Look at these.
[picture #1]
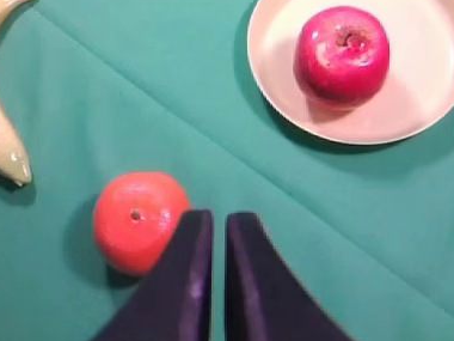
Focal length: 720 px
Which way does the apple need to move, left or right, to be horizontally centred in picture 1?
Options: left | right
left
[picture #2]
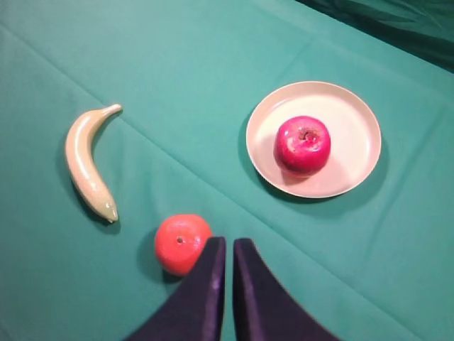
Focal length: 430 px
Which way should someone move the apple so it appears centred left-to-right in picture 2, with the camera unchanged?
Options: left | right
left
